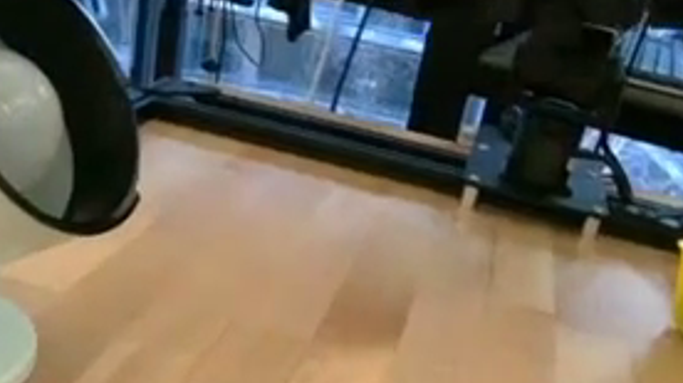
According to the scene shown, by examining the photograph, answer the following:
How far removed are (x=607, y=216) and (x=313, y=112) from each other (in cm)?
31.0

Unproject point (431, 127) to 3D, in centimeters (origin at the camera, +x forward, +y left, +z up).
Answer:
(116.1, -12.4, 8.7)

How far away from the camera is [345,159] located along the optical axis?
0.755 meters

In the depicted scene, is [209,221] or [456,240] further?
[456,240]

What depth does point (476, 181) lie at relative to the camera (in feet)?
2.340

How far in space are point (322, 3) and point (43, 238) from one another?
0.972 m

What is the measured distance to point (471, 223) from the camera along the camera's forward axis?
67.8 centimetres

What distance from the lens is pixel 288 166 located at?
72.6 centimetres

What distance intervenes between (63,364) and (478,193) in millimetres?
434

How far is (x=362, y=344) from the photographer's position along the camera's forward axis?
45.8 cm

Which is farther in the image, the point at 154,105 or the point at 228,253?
the point at 154,105

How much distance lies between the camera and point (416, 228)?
648 mm

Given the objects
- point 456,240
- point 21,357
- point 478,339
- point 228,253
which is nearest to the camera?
point 21,357

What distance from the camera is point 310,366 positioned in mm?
424

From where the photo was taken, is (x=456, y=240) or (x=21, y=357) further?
(x=456, y=240)

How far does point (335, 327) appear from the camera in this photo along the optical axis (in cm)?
47.1

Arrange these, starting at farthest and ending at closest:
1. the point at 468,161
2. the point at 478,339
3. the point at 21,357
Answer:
the point at 468,161
the point at 478,339
the point at 21,357

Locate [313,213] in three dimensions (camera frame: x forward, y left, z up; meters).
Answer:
(0.633, 0.023, -0.019)

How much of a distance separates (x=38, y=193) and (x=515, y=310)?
33.3cm

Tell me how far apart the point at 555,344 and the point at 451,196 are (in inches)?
9.82

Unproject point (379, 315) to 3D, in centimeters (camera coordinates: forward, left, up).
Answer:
(49.5, -2.3, -7.7)

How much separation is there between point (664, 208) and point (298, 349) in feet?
1.466

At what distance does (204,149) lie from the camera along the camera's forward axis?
0.724m
